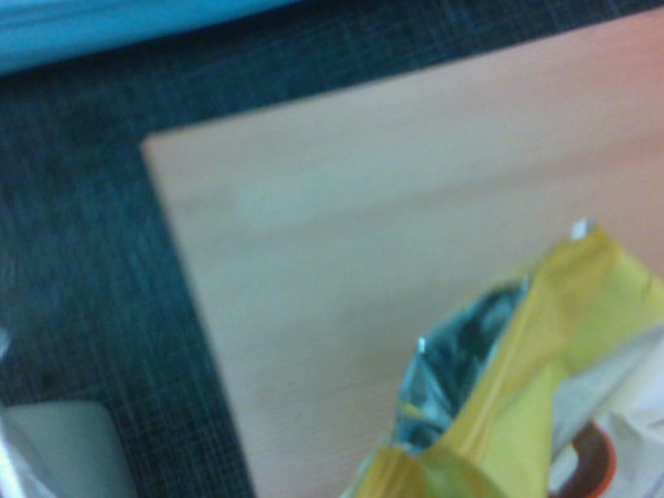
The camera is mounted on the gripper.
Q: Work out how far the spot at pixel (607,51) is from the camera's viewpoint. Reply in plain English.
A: About 405 millimeters from the camera.
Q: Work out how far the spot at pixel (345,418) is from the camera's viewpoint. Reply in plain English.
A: About 380 millimeters from the camera.
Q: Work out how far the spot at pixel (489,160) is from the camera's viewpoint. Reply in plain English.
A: About 396 millimeters from the camera.
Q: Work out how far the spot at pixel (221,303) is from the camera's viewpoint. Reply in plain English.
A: About 382 millimeters from the camera.
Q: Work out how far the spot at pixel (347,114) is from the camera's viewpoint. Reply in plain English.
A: About 395 millimeters from the camera.
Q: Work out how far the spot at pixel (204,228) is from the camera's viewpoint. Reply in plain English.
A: About 385 millimeters from the camera.
